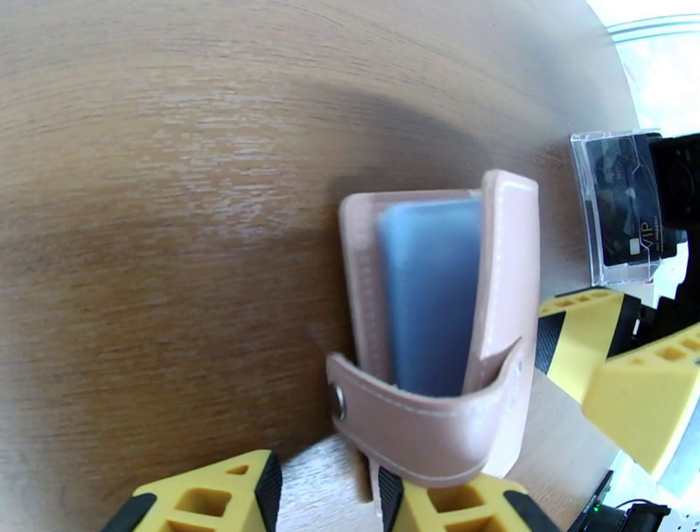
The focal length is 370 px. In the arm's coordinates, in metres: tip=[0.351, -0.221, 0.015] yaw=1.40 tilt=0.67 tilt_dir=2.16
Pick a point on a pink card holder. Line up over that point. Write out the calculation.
Pink card holder: at (436, 442)
Spot straight below the gripper: (328, 444)
Offset right in the picture: about -0.001 m
Offset up in the picture: about 0.019 m
Picture right, in the arm's axes = (cos(yaw), sin(yaw)) = (cos(1.40), sin(1.40)) = (0.170, 0.985)
Picture up, in the arm's axes = (-sin(yaw), cos(yaw)) = (-0.985, 0.170)
Move = offset right * picture right + offset up * picture up = -0.001 * (0.170, 0.985) + 0.019 * (-0.985, 0.170) = (-0.019, 0.002) m
Target = tip + move = (0.351, -0.221) + (-0.019, 0.002) = (0.332, -0.219) m
Distance to move = sqrt((-0.019)^2 + 0.002^2) = 0.019 m
Lined up already (within 0.02 m)? 0.019 < 0.02, so yes
